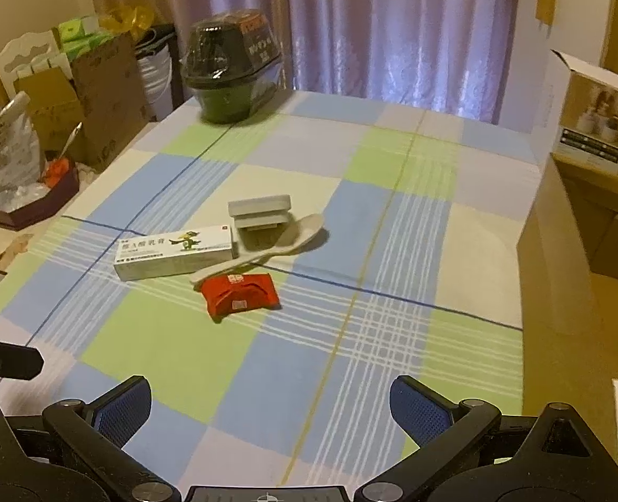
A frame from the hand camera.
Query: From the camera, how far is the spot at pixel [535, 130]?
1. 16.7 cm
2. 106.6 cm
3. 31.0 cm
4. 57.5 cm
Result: 4
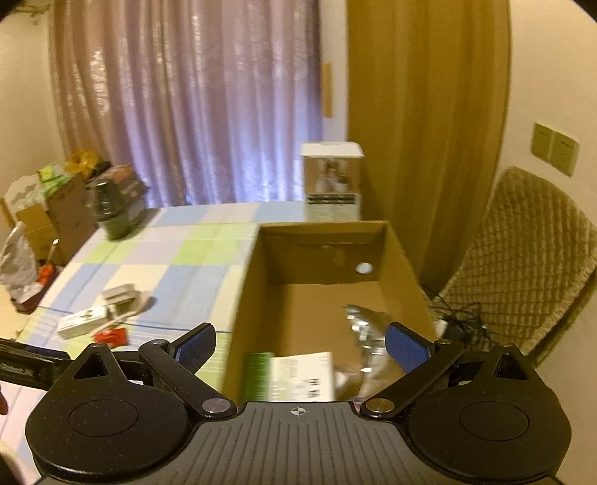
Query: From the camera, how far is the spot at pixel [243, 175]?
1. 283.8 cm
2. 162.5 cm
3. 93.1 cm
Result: 2
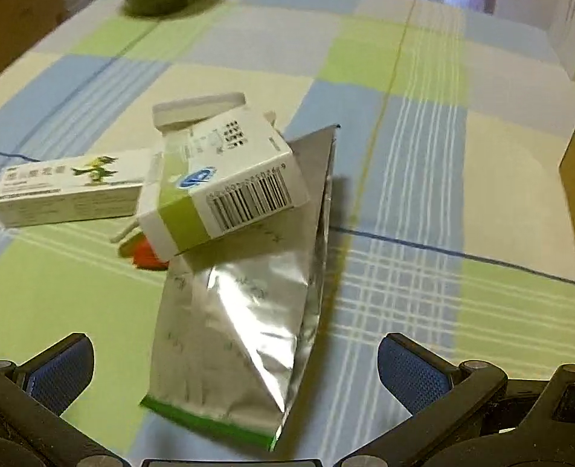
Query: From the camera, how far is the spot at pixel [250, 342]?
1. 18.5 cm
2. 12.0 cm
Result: 1
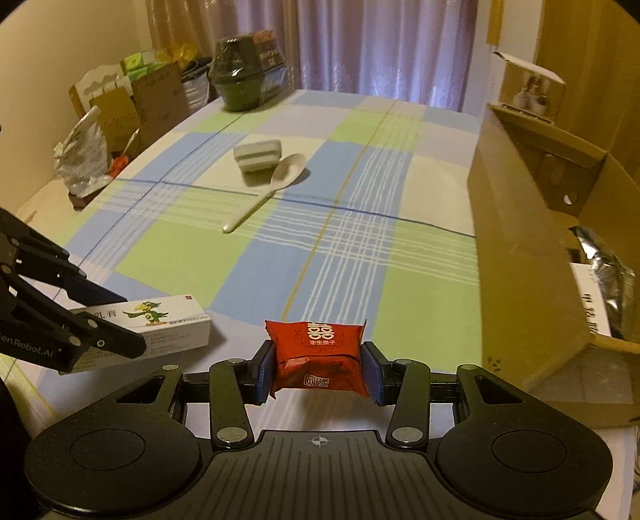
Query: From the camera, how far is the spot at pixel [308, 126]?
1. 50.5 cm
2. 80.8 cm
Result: 1
